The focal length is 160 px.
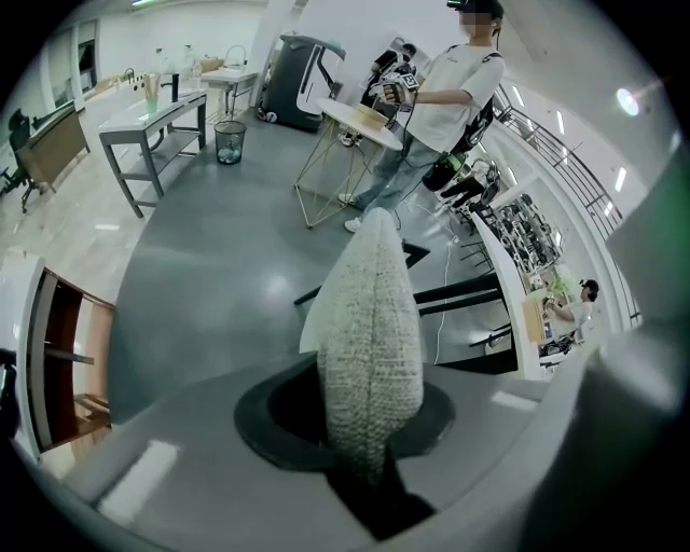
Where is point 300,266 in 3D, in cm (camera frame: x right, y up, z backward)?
(-22.8, 3.8, -90.2)

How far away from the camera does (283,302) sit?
0.782m

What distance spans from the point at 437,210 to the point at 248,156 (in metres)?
2.751

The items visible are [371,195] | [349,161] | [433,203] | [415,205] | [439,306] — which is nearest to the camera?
[439,306]

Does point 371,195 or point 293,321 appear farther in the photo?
point 371,195

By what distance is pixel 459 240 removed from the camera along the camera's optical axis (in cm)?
233.5

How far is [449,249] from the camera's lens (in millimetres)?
1963

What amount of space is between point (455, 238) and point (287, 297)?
2.657 meters

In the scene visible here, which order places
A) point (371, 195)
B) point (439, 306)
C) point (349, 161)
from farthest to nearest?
1. point (349, 161)
2. point (371, 195)
3. point (439, 306)

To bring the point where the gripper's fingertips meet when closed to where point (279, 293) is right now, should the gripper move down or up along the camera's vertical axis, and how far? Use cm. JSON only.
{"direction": "down", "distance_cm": 5.0}

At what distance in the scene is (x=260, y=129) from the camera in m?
1.287

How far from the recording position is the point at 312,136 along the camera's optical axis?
1.627 metres

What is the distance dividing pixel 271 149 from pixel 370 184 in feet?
3.228

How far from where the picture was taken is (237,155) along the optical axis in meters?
0.947

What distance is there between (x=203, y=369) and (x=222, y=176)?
1.182 m

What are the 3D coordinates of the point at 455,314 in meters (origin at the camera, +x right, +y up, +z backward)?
(1.181, -0.421, -1.446)

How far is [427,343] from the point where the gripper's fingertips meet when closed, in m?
1.314

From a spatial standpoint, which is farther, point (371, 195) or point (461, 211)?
point (461, 211)

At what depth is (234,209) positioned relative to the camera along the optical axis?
849mm

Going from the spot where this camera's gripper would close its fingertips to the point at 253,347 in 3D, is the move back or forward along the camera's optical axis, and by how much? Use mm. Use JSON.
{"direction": "forward", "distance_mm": 531}

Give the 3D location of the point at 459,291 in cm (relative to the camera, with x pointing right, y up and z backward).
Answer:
(49.2, -7.5, -58.2)

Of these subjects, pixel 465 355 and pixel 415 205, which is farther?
pixel 415 205

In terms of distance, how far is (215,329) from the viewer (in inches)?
23.32

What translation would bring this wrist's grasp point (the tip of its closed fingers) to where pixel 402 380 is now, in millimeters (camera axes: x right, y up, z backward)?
(19, 7, 49)

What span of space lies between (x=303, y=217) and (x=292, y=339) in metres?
0.772

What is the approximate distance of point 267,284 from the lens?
78.2 cm

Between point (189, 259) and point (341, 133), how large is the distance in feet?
8.170
